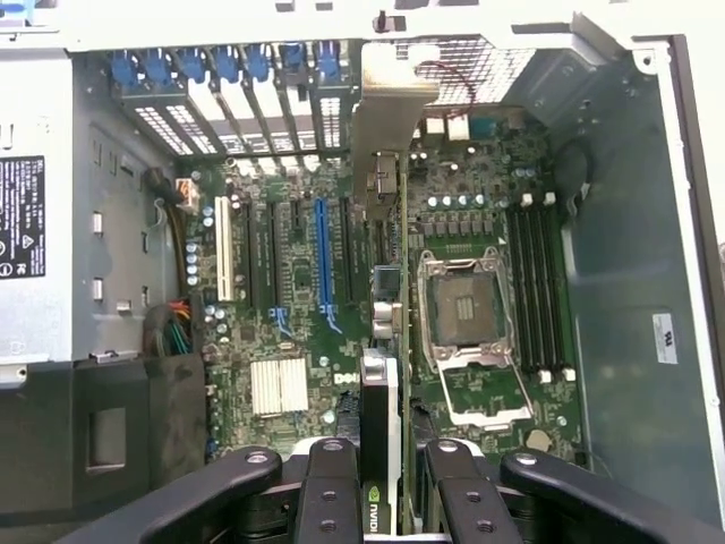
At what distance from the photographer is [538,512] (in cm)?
9.4

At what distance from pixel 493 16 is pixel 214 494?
0.915ft

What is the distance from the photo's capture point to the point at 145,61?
262 millimetres

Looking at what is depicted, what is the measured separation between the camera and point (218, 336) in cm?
36.7

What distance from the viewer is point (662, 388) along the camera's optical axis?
0.268 meters

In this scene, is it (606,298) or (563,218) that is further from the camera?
(563,218)

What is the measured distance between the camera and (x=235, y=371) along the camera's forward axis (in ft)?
1.197

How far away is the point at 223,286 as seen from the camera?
1.180ft

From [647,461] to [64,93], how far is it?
16.24 inches

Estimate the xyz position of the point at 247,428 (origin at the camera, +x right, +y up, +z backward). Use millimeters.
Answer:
(-92, -123, -360)

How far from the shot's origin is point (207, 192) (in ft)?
1.246

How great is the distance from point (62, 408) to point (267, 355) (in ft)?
0.541

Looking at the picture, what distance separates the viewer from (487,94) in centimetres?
34.6

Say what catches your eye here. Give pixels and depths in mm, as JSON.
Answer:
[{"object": "square silver processor socket", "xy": [465, 307], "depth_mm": 376}, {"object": "gpu", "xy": [376, 401], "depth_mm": 125}]

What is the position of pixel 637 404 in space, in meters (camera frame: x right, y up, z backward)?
(0.184, -0.085, -0.295)

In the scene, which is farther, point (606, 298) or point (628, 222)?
point (606, 298)

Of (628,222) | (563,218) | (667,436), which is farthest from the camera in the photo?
(563,218)

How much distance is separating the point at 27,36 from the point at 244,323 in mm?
228
